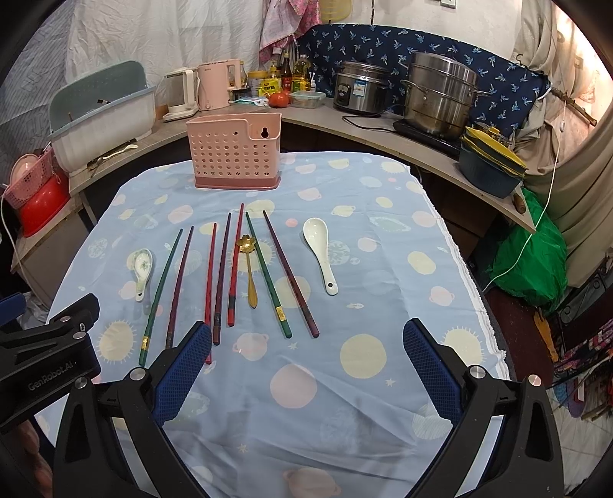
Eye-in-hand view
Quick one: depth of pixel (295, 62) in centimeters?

Depth: 93.3 cm.

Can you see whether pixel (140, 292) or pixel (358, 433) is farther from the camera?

Pixel (140, 292), I'd say.

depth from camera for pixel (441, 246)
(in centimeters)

I'd estimate 36.0 cm.

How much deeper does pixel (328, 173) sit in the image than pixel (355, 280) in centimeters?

My estimate is 18.6 cm.

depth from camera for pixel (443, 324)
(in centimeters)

I'd say 26.3 cm.

